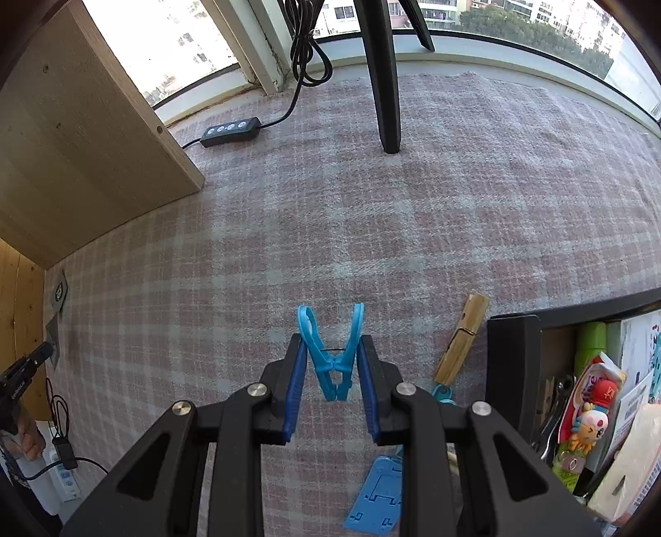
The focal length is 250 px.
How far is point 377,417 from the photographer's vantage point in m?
0.071

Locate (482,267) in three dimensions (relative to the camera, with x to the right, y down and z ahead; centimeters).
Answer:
(10.0, -0.5, 14.7)

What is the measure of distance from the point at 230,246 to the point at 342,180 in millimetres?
98

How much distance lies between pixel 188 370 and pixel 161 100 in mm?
338

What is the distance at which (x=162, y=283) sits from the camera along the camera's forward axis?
0.631 feet

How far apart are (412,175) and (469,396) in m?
0.156

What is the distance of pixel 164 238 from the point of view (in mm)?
202

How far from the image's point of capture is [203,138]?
8.04 inches

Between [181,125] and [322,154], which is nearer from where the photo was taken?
[322,154]

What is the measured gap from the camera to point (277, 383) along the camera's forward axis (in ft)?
0.272

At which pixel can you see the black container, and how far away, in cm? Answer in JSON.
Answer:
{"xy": [512, 372], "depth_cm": 10.0}

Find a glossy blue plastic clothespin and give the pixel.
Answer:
[331,358]

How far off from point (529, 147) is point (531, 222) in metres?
0.079

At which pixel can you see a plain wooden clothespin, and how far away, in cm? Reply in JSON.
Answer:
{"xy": [461, 341], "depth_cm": 13.0}

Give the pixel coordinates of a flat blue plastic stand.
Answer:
(378, 500)

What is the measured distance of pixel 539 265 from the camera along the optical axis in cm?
13.7

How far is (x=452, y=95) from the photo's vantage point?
0.576 feet

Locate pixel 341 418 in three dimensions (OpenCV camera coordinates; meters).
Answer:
(0.006, 0.092, 0.146)

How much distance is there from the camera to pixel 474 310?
0.133 meters

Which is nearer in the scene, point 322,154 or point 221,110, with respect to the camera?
point 322,154

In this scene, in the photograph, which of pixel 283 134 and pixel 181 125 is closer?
pixel 283 134
